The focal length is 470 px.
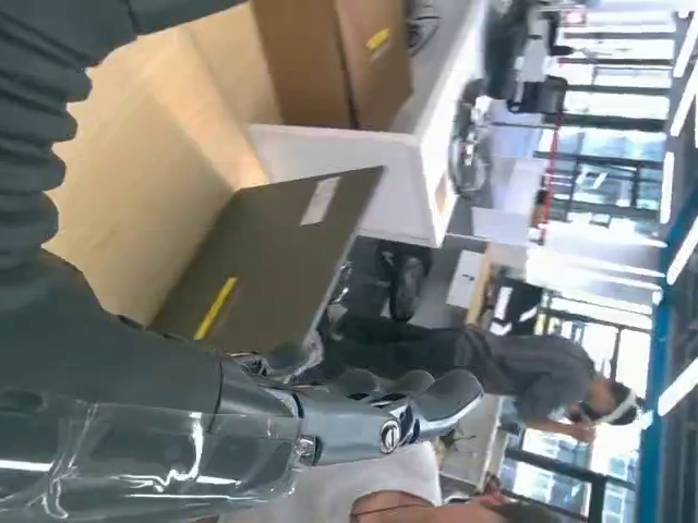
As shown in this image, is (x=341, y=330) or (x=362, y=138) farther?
(x=341, y=330)

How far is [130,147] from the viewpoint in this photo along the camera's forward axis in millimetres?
483

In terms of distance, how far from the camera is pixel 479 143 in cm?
69.7

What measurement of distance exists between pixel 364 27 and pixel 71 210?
41.7 cm

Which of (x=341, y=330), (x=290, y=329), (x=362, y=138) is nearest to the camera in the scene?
(x=290, y=329)

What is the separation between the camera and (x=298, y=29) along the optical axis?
594mm

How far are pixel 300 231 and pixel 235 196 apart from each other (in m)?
0.18

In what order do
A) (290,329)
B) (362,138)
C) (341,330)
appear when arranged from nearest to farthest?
(290,329) → (362,138) → (341,330)

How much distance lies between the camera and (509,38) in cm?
69.2

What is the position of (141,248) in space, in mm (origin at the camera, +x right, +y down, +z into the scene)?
(-223, -13, 519)

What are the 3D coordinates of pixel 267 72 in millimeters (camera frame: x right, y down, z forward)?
(-111, -260, 654)

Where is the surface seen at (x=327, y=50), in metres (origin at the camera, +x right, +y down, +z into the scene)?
(-0.026, -0.265, 0.594)

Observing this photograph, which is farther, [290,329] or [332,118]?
[332,118]

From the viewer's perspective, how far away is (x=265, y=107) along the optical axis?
665 millimetres

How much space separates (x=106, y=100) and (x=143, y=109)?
0.141ft

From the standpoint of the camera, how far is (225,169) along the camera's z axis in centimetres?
61.3

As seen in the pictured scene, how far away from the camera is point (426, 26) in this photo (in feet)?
3.06

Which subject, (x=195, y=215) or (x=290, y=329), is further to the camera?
(x=195, y=215)

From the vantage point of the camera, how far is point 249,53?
615 mm

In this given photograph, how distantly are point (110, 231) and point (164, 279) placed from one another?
9.5 centimetres

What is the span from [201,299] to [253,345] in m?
0.13

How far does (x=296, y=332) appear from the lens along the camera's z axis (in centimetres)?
40.5

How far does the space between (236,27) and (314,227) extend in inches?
11.48
